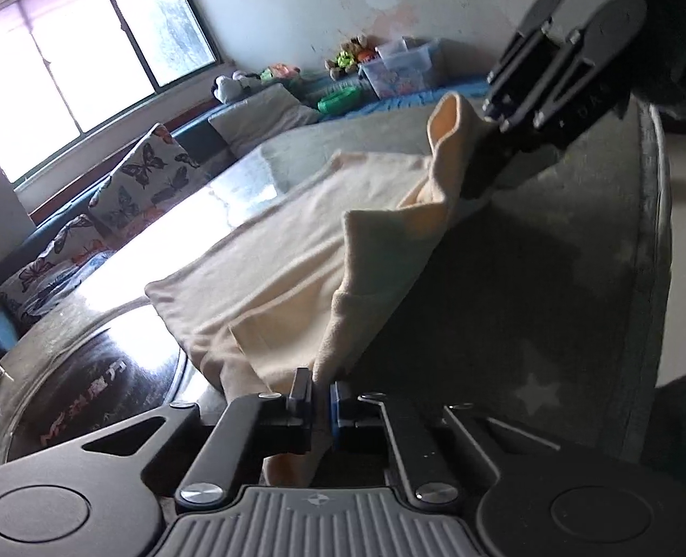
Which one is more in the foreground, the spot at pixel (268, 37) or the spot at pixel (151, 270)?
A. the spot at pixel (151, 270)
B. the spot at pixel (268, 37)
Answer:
A
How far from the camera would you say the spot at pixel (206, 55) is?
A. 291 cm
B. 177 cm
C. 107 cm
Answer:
A
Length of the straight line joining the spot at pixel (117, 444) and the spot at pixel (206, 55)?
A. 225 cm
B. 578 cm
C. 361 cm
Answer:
C
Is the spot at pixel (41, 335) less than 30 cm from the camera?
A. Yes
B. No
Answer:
B
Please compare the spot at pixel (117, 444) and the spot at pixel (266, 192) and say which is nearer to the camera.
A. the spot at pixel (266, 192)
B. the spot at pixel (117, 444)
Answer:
B
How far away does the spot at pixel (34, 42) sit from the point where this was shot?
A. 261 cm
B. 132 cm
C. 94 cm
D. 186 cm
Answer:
D
